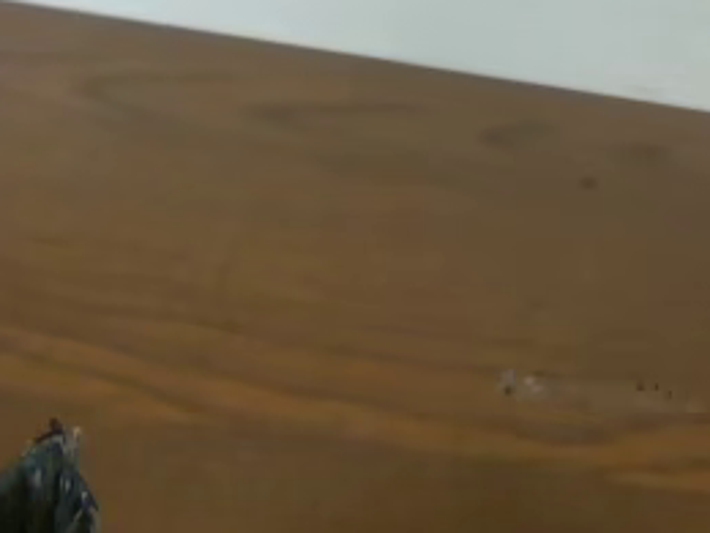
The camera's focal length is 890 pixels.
In camera coordinates, the spot at pixel <277, 236> has a depth of 424 mm.
The spot at pixel <498, 209> and the spot at pixel <277, 236> are 115 mm apart.
From the lens, the spot at pixel <293, 236> is about 425 mm away.
The distance from the spot at pixel <135, 269> to the spot at pixel <293, 236> is 71 mm.
The spot at pixel <498, 209> lies at roughly 456 mm from the camera.
In this photo, of the spot at pixel <135, 269> and the spot at pixel <337, 438>, the one closer to the camera is the spot at pixel <337, 438>.
